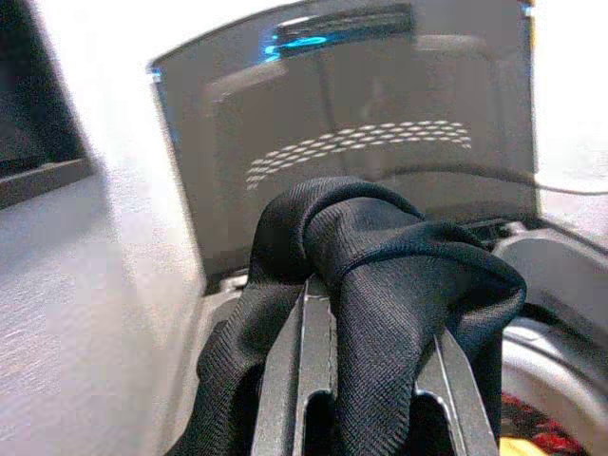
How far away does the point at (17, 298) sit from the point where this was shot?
13.2 in.

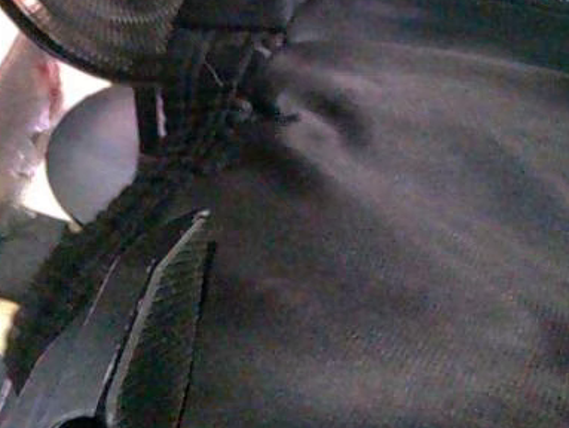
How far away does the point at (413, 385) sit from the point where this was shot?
3.9 in.

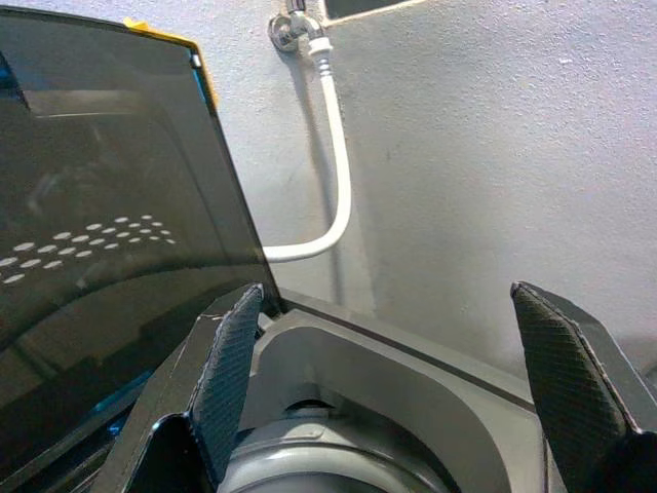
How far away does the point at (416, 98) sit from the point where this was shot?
24.8 in.

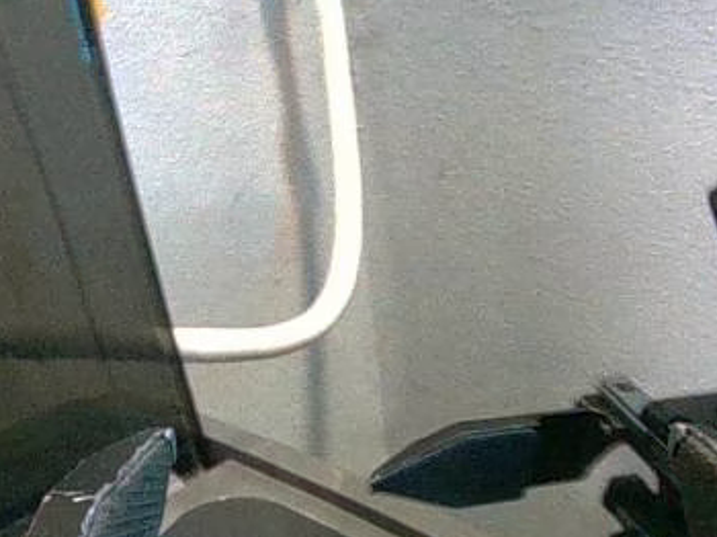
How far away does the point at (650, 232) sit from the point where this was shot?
24.1 in.

